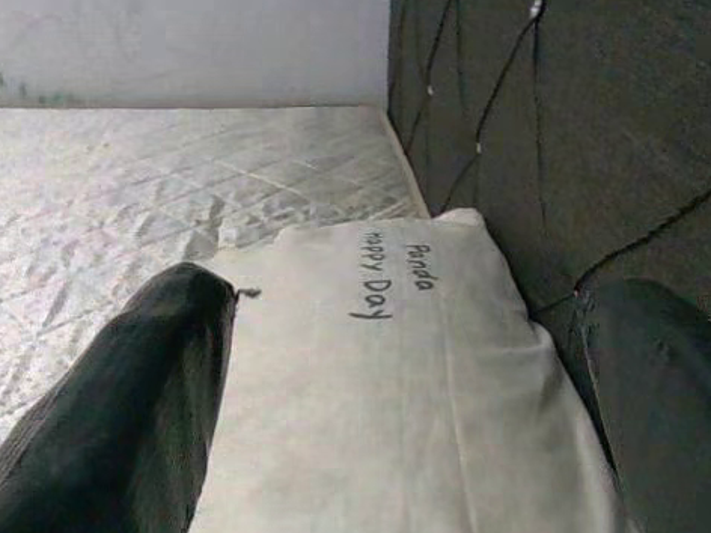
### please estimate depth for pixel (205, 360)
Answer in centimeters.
8.4

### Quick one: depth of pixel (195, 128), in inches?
49.0

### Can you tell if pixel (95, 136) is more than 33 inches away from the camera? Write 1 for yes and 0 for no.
1

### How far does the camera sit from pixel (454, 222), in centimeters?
64.9

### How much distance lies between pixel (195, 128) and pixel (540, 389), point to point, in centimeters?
100.9

